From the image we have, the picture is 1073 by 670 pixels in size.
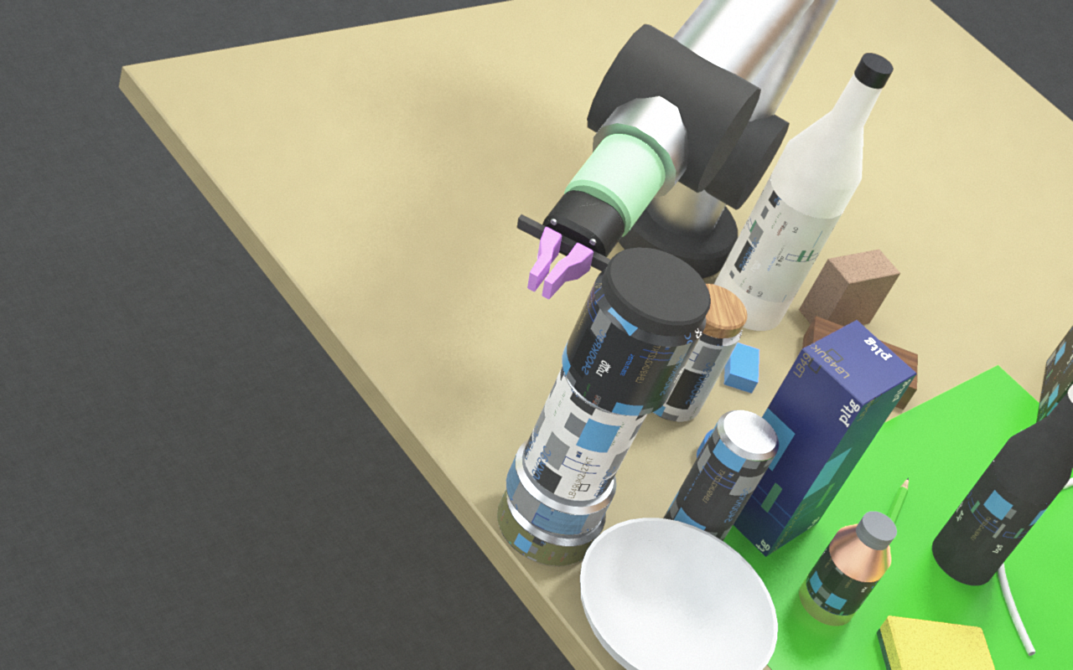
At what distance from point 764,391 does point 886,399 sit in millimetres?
255

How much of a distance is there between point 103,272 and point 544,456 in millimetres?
1190

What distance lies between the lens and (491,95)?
1.81m

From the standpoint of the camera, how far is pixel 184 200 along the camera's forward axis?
2.47 m

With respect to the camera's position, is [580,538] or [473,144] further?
[473,144]

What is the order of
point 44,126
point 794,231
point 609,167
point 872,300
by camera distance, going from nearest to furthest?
point 609,167 < point 794,231 < point 872,300 < point 44,126

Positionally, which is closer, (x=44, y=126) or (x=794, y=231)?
(x=794, y=231)

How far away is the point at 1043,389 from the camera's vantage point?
5.671ft

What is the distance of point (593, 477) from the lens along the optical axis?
1.30m

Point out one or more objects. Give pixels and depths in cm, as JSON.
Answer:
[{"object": "bowl", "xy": [676, 600], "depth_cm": 137.4}, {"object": "can", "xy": [725, 473], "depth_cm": 134.7}]

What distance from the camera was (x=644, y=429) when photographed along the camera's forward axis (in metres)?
1.51

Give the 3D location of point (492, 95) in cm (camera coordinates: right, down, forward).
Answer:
(-4.7, -25.7, 180.8)

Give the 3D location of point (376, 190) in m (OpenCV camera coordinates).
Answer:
(-0.154, -0.140, 1.634)

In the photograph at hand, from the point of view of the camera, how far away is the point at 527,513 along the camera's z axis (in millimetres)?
1334

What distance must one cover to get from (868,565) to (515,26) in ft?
2.71

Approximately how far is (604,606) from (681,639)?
2.66 inches

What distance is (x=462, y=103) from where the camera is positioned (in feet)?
5.84

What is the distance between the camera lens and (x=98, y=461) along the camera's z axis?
6.838ft
